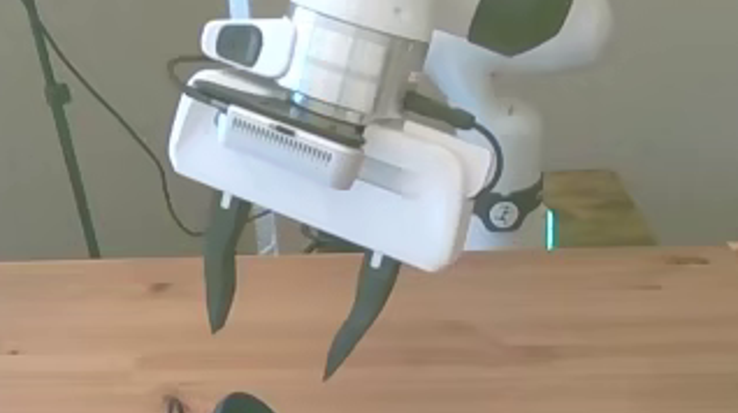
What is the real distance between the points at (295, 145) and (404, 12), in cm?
10.5
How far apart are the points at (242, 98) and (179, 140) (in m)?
0.055
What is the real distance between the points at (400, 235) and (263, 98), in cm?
11.7
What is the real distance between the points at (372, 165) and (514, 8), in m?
0.139
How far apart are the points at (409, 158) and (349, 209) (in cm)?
5.0
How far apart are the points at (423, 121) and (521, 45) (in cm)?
10.4
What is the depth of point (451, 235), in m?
0.539
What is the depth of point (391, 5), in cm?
50.5
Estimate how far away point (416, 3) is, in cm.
51.4
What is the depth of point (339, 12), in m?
0.503
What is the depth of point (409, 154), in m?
0.534
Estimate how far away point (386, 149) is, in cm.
53.8
